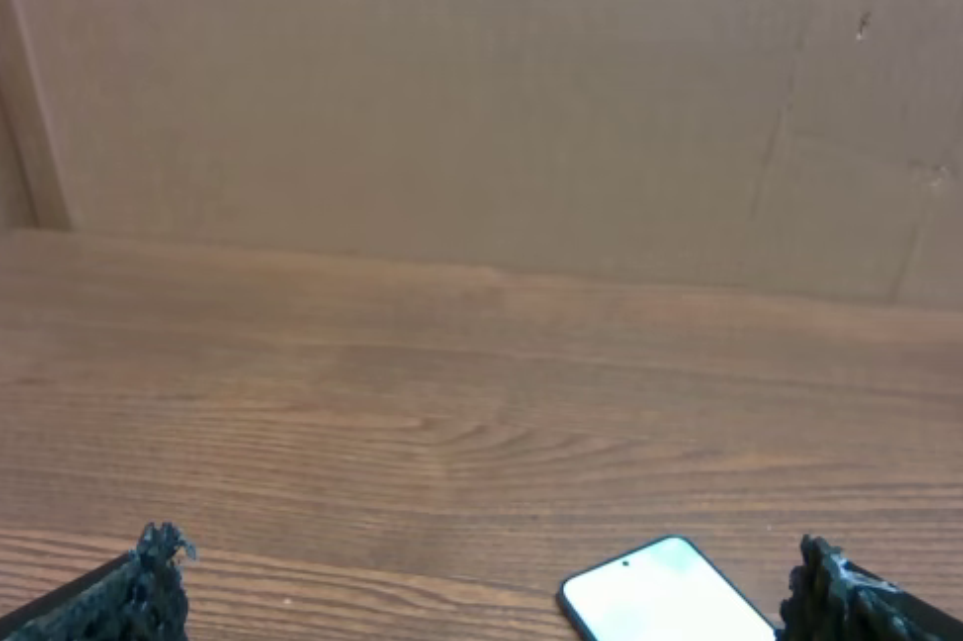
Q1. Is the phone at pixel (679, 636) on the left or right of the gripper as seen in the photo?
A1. right

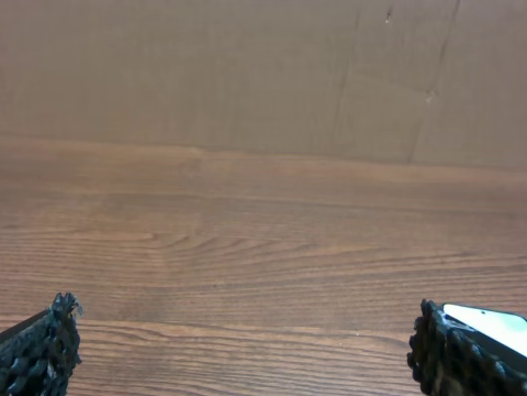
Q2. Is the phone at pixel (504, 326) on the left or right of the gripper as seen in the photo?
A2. right

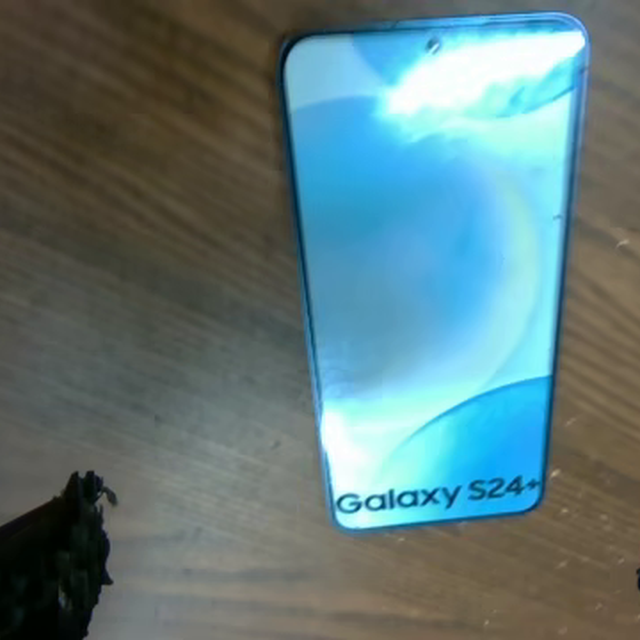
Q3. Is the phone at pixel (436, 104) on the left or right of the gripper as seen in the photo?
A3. right

